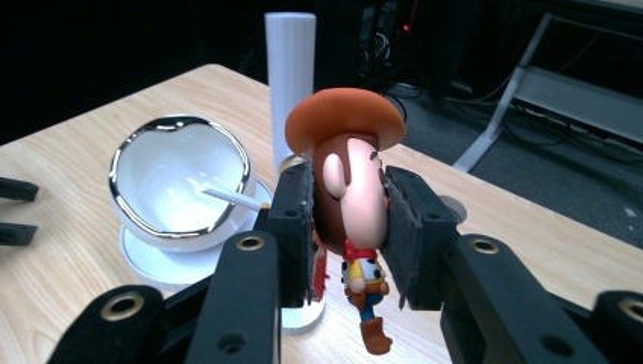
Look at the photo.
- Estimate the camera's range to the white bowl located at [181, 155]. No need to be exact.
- ~14 in
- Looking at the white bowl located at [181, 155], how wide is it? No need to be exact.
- ~5 in
